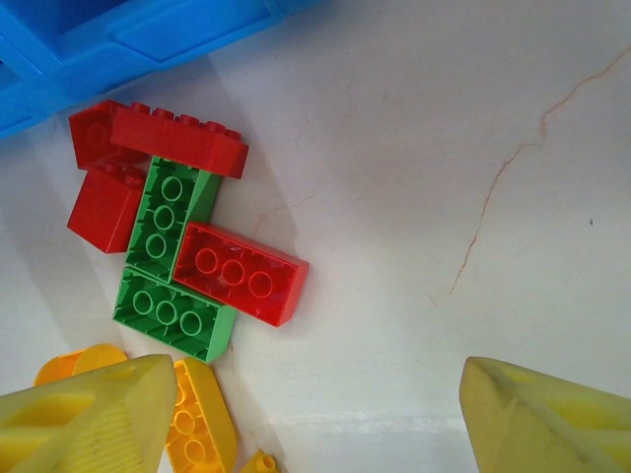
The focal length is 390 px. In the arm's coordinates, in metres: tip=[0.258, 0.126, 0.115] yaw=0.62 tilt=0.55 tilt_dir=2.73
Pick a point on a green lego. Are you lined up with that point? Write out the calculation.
Green lego: pixel (175, 315)
Going straight down, the gripper lands at: (380, 304)
Offset right in the picture ≈ -0.103 m
Offset up in the picture ≈ -0.008 m
Picture right, in the arm's axes = (cos(yaw), sin(yaw)) = (cos(0.62), sin(0.62)) = (0.814, 0.581)
Picture up, in the arm's axes = (-sin(yaw), cos(yaw)) = (-0.581, 0.814)
Move = offset right × picture right + offset up × picture up = -0.103 × (0.814, 0.581) + (-0.008) × (-0.581, 0.814) = (-0.079, -0.066) m
New position = tip + move = (0.258, 0.126) + (-0.079, -0.066) = (0.179, 0.060) m
Distance to move = √((-0.079)² + (-0.066)²) = 0.103 m
Lined up (within 0.02 m)? 0.103 ≥ 0.02, so no
